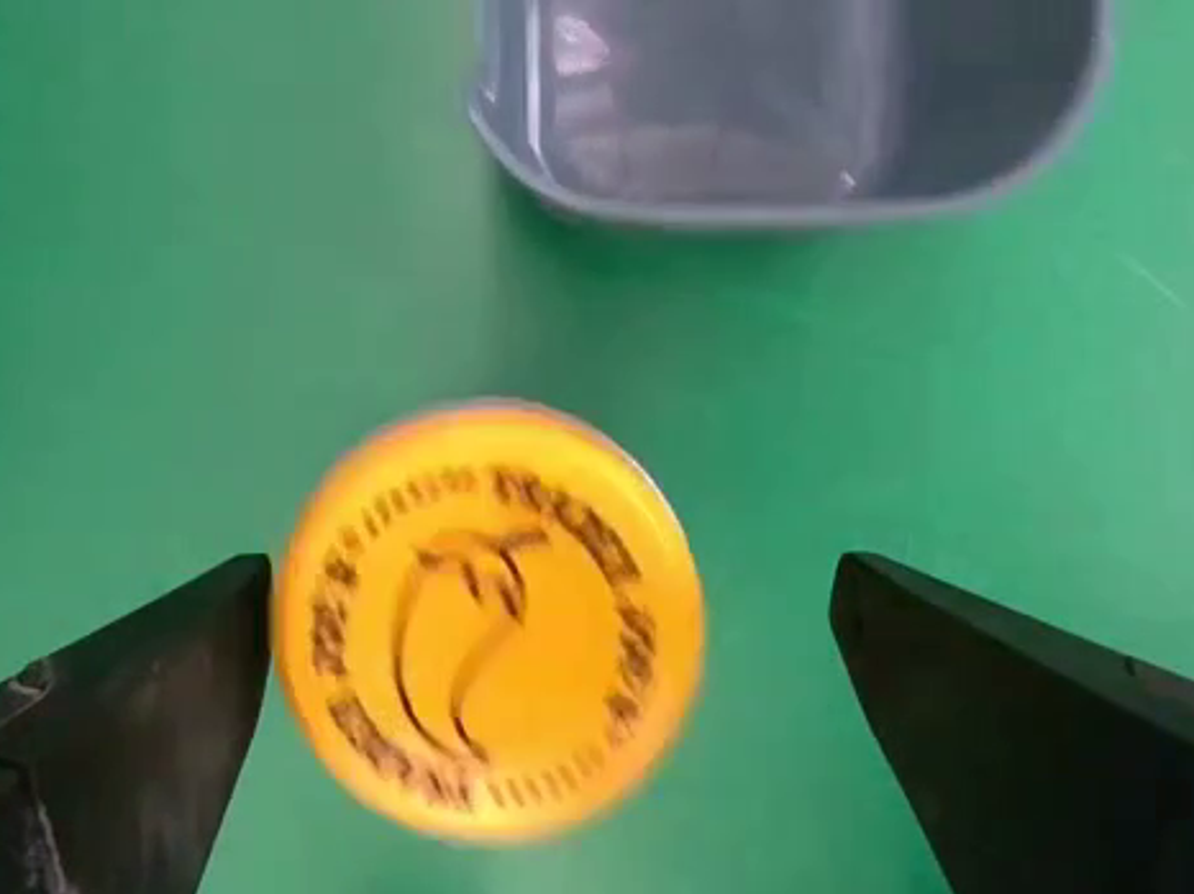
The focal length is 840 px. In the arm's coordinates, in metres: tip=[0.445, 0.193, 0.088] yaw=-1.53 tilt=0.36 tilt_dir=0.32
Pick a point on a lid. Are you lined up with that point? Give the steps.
Lid: pixel (490, 603)
Going straight down, the gripper lands at: (575, 599)
Error right in the image ≈ -0.009 m
Error up in the image ≈ 0.003 m
Image right, in the arm's axes = (cos(yaw), sin(yaw)) = (cos(-1.53), sin(-1.53)) = (0.041, -0.999)
Image up, in the arm's axes = (-sin(yaw), cos(yaw)) = (0.999, 0.041)
Move = error right · image right + error up · image up = -0.009 · (0.041, -0.999) + 0.003 · (0.999, 0.041) = (0.003, 0.009) m
New position = tip + move = (0.445, 0.193) + (0.003, 0.009) = (0.448, 0.202) m
Length of the move = √(0.003² + 0.009²) = 0.009 m
Lined up (within 0.02 m)? 0.009 < 0.02, so yes
